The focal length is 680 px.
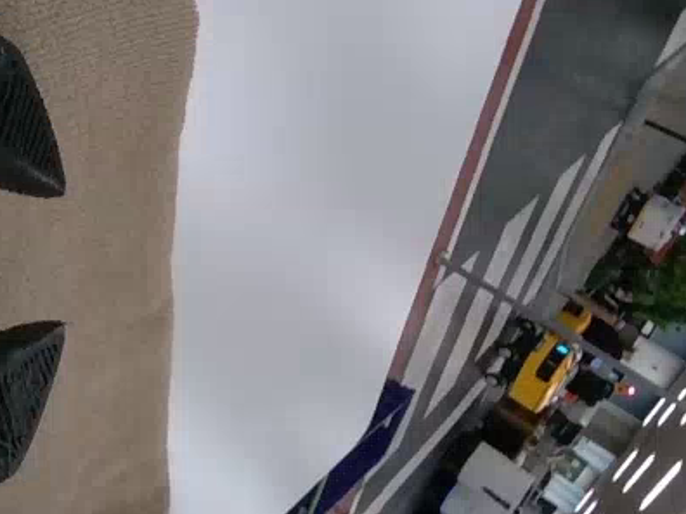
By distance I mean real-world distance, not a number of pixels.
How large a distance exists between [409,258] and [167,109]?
0.47 m

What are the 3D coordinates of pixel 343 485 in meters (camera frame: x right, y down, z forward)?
(0.001, 0.814, 2.421)

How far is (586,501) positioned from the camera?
973.3 cm

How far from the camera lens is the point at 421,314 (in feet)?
14.01

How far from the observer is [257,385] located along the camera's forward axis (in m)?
0.59

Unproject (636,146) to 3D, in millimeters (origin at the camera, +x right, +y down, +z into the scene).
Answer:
(3103, -1177, 7400)

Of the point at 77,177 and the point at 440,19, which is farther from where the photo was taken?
the point at 440,19

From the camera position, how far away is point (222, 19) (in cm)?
32.2

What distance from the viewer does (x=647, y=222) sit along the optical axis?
9.00 metres

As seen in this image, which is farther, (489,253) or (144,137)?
(489,253)

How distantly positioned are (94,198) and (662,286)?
11.36m

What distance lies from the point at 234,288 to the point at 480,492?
8.56 metres

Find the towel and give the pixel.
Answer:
[103,265]

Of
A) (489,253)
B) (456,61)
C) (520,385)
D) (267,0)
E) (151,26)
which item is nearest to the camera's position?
(151,26)

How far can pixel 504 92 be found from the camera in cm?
333.8

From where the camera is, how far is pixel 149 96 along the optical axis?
27.8 cm

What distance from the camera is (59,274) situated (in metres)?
0.29

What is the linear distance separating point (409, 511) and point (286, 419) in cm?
810.8
